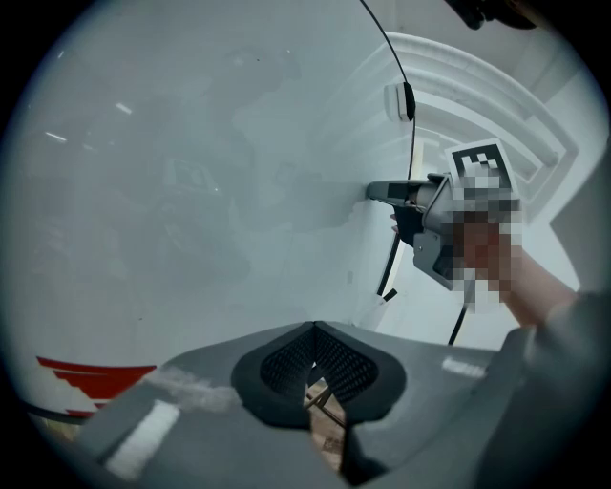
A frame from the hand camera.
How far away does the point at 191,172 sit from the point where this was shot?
about 65 millimeters
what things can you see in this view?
there's a big glossy white panel, some white molded surfaces, a person's arm with a handheld device, and a grey gripper with black padded tips.
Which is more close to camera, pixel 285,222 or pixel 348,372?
pixel 348,372
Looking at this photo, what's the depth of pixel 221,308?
about 102 millimeters
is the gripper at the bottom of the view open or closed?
it looks closed or nearly so, with the tips meeting at the far end.
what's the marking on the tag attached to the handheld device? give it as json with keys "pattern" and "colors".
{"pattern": "square blocky fiducial marker", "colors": ["black", "white"]}
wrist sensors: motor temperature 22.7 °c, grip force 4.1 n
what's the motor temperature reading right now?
22.7 °c
